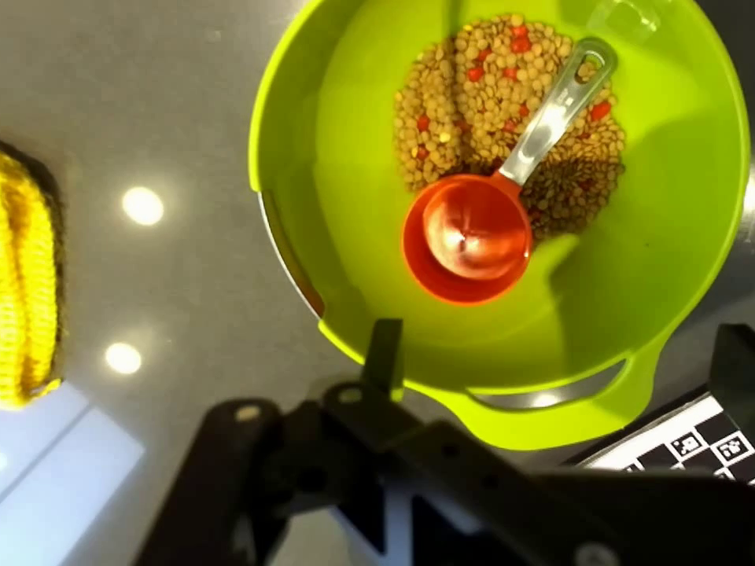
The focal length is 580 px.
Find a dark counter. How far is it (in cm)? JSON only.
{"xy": [209, 117], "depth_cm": 30.4}
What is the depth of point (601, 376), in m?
0.280
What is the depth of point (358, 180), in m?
0.283
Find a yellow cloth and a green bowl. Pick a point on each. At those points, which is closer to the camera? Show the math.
Yellow cloth: pixel (1, 267), depth ≈ 32.8 cm
Green bowl: pixel (659, 259), depth ≈ 25.7 cm
Depths: 25.7 < 32.8
Closer: green bowl
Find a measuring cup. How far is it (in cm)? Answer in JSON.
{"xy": [465, 236], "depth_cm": 27.2}
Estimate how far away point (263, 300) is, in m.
0.348
